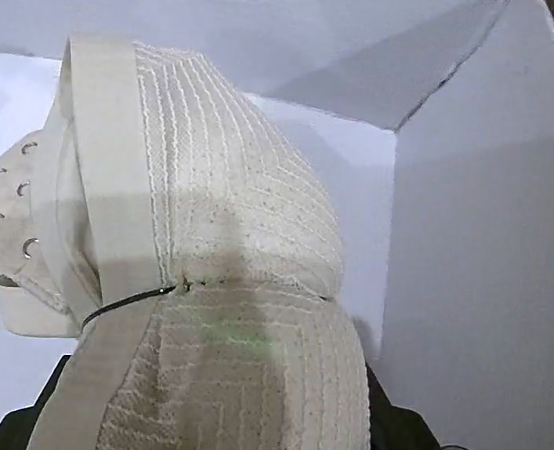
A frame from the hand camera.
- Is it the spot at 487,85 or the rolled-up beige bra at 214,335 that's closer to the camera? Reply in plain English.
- In this photo, of the spot at 487,85 and the rolled-up beige bra at 214,335, the one closer to the camera is the rolled-up beige bra.
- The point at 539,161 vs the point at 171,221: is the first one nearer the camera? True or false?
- False
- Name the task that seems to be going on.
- Handling a garment in a container
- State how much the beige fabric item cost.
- I can't tell its price from the photo.
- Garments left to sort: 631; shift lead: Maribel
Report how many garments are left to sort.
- 631 garments
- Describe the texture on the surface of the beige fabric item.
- Raised ribbed lines
